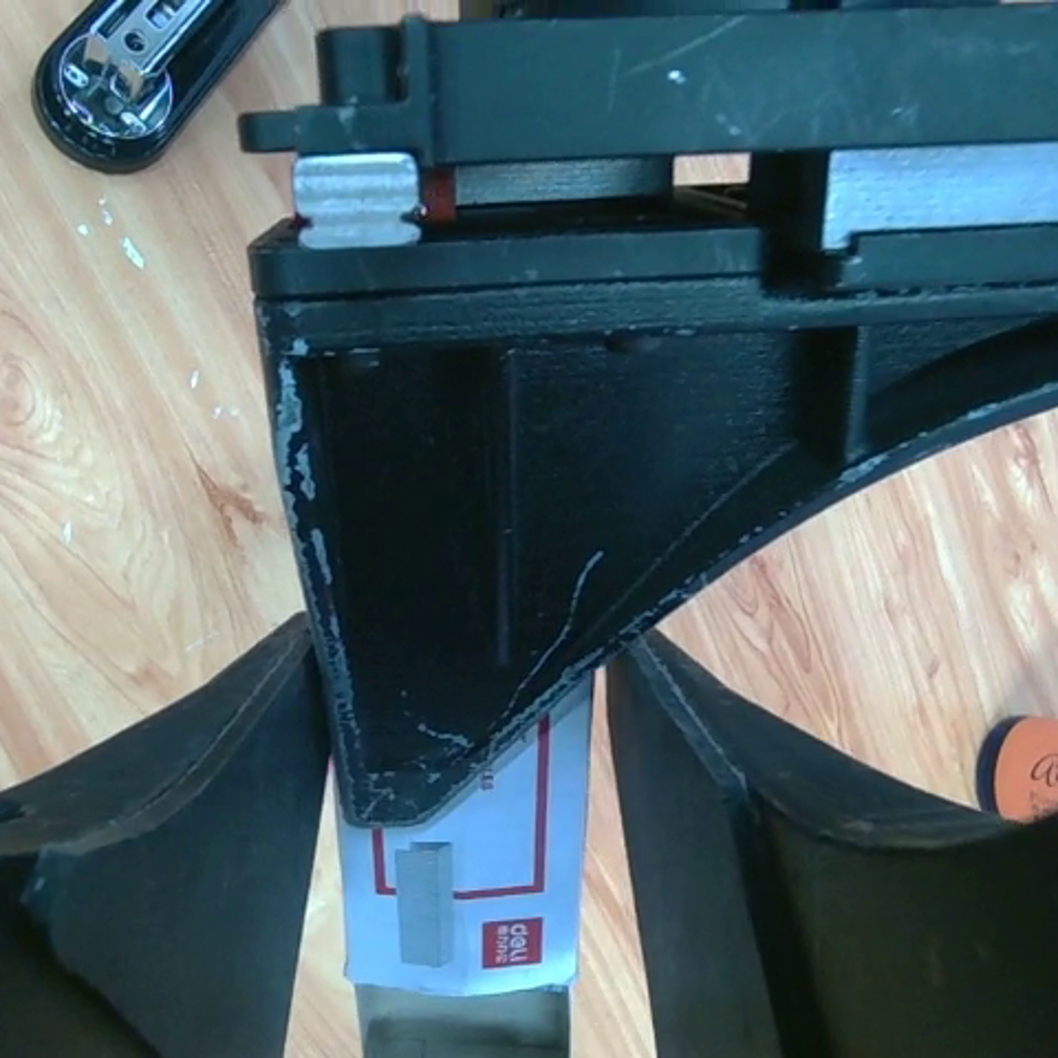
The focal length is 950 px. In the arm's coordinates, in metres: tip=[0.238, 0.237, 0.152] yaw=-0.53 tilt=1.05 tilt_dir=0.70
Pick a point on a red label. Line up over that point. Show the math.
Red label: pixel (514, 937)
Where the gripper would land: (437, 637)
Gap right in the image ≈ 0.015 m
Gap up in the image ≈ -0.049 m
Image right, in the arm's axes = (cos(yaw), sin(yaw)) = (cos(-0.53), sin(-0.53)) = (0.863, -0.506)
Image up, in the arm's axes = (-sin(yaw), cos(yaw)) = (0.506, 0.863)
Move = gap right · image right + gap up · image up = 0.015 · (0.863, -0.506) + (-0.049) · (0.506, 0.863) = (-0.012, -0.050) m
Goal = tip + move = (0.238, 0.237) + (-0.012, -0.050) = (0.226, 0.187) m
Distance to move = √((-0.012)² + (-0.050)²) = 0.051 m
Lined up to begin with (within 0.02 m)? 0.051 ≥ 0.02, so no
